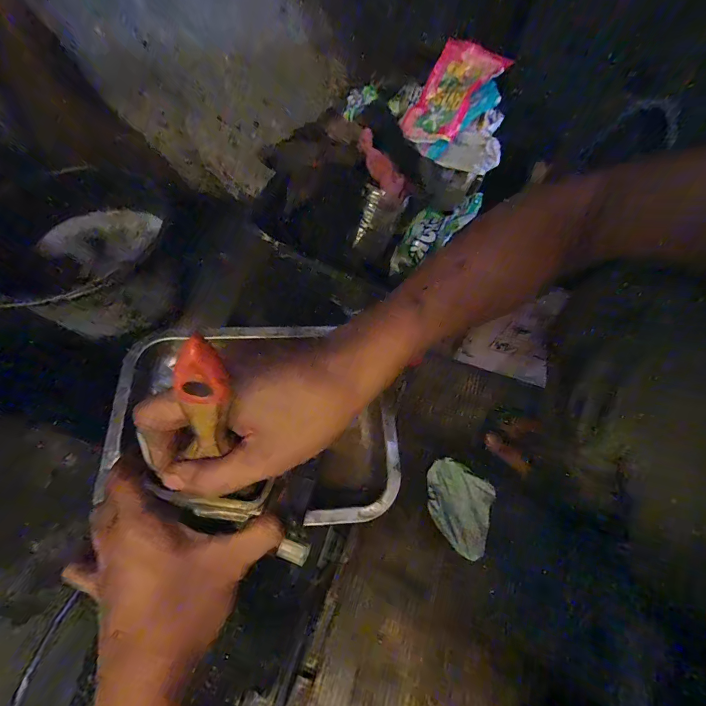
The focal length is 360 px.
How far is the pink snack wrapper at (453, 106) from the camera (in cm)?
46.0
